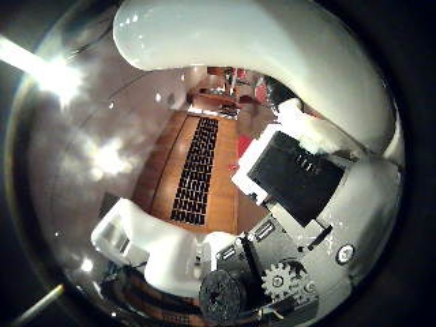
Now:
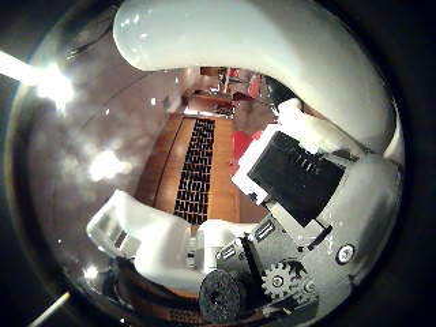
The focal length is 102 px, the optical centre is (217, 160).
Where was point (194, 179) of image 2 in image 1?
[194, 178]
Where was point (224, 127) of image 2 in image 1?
[227, 127]
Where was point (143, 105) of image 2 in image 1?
[147, 101]
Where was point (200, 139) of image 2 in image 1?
[203, 138]
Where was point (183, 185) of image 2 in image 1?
[183, 184]
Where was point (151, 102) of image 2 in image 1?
[156, 99]
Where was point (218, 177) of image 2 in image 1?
[219, 177]
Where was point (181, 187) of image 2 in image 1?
[181, 185]
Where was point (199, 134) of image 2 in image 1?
[202, 133]
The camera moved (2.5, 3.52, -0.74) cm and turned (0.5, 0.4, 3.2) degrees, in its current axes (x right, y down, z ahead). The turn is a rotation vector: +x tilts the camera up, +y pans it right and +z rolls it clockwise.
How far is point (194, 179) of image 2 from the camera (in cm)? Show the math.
Same point in image 1: (194, 178)
Lens distortion: small
Corrected for the turn = (194, 178) rotated by (-0.5, -0.4, -3.2) degrees = (194, 180)
Shift in y = 180 - 179 = 1 px, too small to triangulate
Depth by eye ≈ 295.7 cm
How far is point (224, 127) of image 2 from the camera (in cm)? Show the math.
Same point in image 1: (227, 127)
Lens distortion: small
Corrected for the turn = (227, 127) rotated by (-0.5, -0.4, -3.2) degrees = (224, 128)
Shift in y = 128 - 127 = 1 px, too small to triangulate
Depth by eye ≈ 414.0 cm
